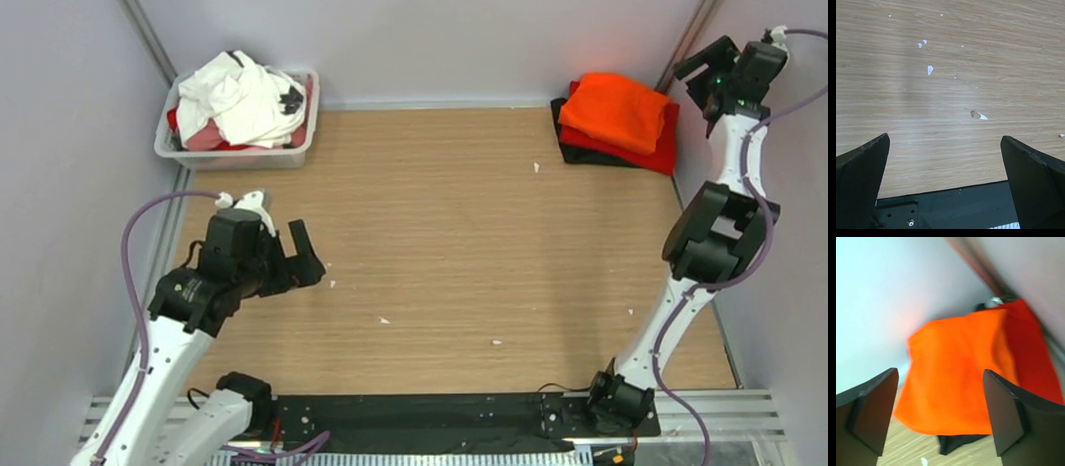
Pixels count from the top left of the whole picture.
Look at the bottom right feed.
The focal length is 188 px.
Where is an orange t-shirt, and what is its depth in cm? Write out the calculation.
Position in the image: (956, 370)
Edges: (901, 392), (1049, 355)
Size in the image = √((1049 − 901)² + (392 − 355)²) = 153 px
Actual size ≈ 26.8 cm
Depth = focal length × actual size ÷ size in the image = 188 × 26.8 ÷ 153 = 32.9 cm
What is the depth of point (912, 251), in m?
0.237
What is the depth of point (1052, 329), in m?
0.266
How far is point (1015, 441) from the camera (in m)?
0.085
